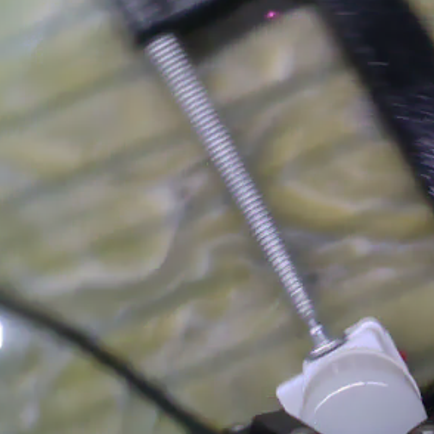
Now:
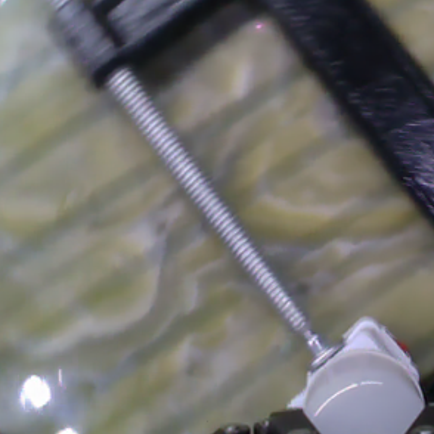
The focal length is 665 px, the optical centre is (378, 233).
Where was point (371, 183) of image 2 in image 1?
[395, 187]
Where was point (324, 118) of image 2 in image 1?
[357, 115]
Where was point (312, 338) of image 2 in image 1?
[315, 328]
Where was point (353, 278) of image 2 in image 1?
[363, 277]
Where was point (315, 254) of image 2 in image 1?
[331, 247]
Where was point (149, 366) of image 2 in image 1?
[144, 328]
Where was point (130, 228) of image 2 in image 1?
[151, 188]
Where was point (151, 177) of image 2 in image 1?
[180, 143]
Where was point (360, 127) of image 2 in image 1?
[393, 130]
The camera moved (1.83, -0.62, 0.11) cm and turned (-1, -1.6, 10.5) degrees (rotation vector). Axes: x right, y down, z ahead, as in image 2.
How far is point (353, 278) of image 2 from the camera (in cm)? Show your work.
Same point in image 1: (363, 277)
Lens distortion: small
With the camera's turn undone = (363, 277) rotated by (1, 1.6, -10.5) degrees = (389, 266)
Shift in x = 389 - 353 = 36 px
Pixels from centre = 389 - 378 = 11 px
Depth = (focal length · move right - pixels from centre · move ahead) / shift = (665 · 1.83 - 11 · 0.11) / 36 = (1216.95 - 1.21) / 36 = 1215.74 / 36 = 33.8 cm
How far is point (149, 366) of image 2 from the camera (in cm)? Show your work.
Same point in image 1: (144, 328)
Lens distortion: small
With the camera's turn undone = (144, 328) rotated by (1, 1.6, -10.5) degrees = (185, 354)
Shift in x = 185 - 149 = 36 px
Pixels from centre = 185 - 378 = -193 px
Depth = (focal length · move right - pixels from centre · move ahead) / shift = (665 · 1.83 - (-193) · 0.11) / 36 = (1216.95 - (-21.23)) / 36 = 1238.18 / 36 = 34.4 cm
